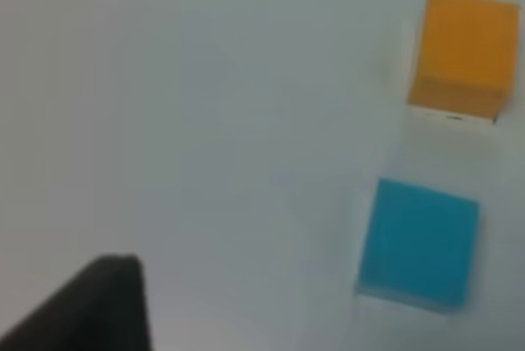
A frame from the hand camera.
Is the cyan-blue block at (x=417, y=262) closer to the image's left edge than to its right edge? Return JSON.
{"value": "no"}
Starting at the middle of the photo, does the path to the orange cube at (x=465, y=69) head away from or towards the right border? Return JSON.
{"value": "towards"}
